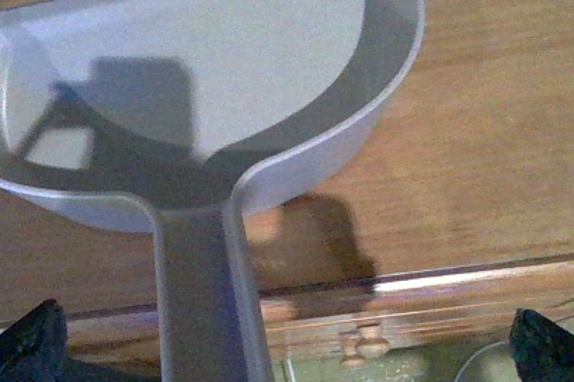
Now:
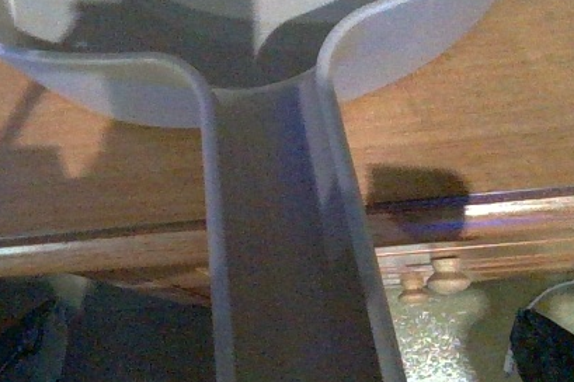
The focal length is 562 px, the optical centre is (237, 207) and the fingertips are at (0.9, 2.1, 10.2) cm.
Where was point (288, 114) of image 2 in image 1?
[213, 228]
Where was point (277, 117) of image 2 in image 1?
[205, 230]
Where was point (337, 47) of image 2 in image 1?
[242, 189]
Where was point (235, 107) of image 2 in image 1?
[175, 222]
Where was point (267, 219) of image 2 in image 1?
[198, 301]
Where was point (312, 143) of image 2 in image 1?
[229, 249]
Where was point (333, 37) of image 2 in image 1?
[241, 181]
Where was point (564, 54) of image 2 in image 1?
[421, 173]
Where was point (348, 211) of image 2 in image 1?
[250, 295]
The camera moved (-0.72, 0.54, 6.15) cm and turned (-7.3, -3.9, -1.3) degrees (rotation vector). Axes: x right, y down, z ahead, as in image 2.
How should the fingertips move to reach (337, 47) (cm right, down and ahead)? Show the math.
Match in image 1: (242, 189)
Lens distortion: small
With the camera's turn undone = (242, 189) rotated by (7.3, 3.9, 1.3) degrees = (282, 117)
Parallax in y = 117 − 47 = 70 px
Pixels from centre = 117 − 207 = -90 px
Depth = (focal length × move down − pixels from centre × move ahead) ÷ parallax = (562 × 0.54 − (-90) × 6.15) ÷ 70 = (303.48 − (-553.5)) ÷ 70 = 856.98 ÷ 70 = 12.2 cm
Right of the camera = (x − centre x) × depth ÷ focal length = (337 − 237) × 12.2 ÷ 562 = 2.2 cm
Down from the camera = (y − centre y) × depth ÷ focal length = (47 − 207) × 12.2 ÷ 562 = -3.5 cm
From the fingertips = (right, down, depth) − fingertips = (2.2, -3.5, 12.2) − (0.9, 2.1, 10.2) = (1.3, -5.6, 2.0) cm
If I closed now, would that point be between the fingertips? no
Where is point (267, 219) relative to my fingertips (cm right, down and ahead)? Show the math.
Match in image 1: (198, 301)
Lens distortion: small
With the camera's turn undone = (198, 301) rotated by (7.3, 3.9, 1.3) degrees = (235, 228)
Parallax in x = 235 − 267 = -32 px
Pixels from centre = 235 − 237 = -2 px
Depth = (focal length × move right − pixels from centre × move ahead) ÷ parallax = (562 × (-0.72) − (-2) × 6.15) ÷ (-32) = (-404.64 − (-12.3)) ÷ (-32) = -392.34 ÷ (-32) = 12.3 cm
Right of the camera = (x − centre x) × depth ÷ focal length = (267 − 237) × 12.3 ÷ 562 = 0.7 cm
Down from the camera = (y − centre y) × depth ÷ focal length = (219 − 207) × 12.3 ÷ 562 = 0.3 cm
From the fingertips = (right, down, depth) − fingertips = (0.7, 0.3, 12.3) − (0.9, 2.1, 10.2) = (-0.2, -1.8, 2.1) cm
If I closed now, would that point be between the fingertips? no
